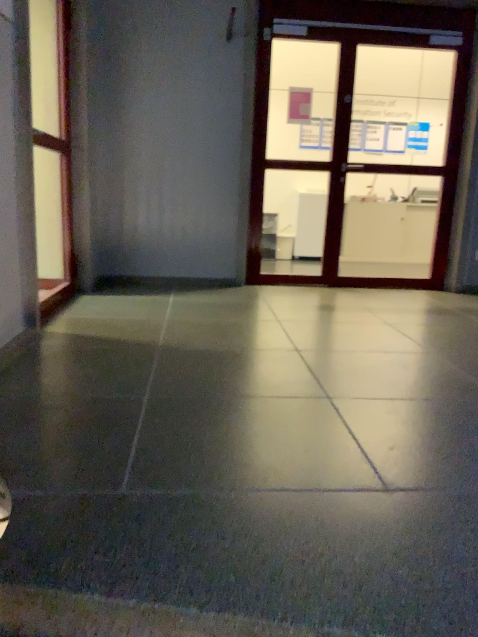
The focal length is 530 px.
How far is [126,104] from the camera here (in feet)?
14.3

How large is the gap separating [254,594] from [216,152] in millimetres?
3928

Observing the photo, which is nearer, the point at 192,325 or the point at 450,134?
the point at 192,325

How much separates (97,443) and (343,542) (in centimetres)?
82

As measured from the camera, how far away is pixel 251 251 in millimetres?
4684

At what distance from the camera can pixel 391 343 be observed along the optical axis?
2977mm

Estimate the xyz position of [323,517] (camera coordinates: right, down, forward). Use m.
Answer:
(0.21, 0.51, 1.32)

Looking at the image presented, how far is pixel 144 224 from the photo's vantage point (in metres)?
4.57

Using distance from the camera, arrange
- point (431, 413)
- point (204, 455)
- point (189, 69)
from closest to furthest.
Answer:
point (204, 455)
point (431, 413)
point (189, 69)

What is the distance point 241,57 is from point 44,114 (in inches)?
63.9

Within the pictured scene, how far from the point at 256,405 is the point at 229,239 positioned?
110 inches

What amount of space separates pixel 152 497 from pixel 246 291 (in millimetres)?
3196

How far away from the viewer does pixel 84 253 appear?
426cm

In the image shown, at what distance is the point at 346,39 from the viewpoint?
14.6ft

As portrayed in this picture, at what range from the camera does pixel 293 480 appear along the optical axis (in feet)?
4.90

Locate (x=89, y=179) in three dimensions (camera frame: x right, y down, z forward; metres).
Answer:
(-1.21, -1.08, 4.34)

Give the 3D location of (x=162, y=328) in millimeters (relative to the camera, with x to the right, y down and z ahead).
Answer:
(-446, 99, 3121)

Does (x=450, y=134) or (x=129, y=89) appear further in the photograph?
(x=450, y=134)

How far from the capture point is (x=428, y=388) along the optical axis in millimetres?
2268

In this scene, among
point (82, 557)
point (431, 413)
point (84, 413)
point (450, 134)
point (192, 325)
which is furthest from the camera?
point (450, 134)

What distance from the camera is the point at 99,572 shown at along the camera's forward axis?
1.10 m

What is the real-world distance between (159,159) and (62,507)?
11.9 feet

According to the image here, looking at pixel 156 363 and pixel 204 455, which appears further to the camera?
pixel 156 363
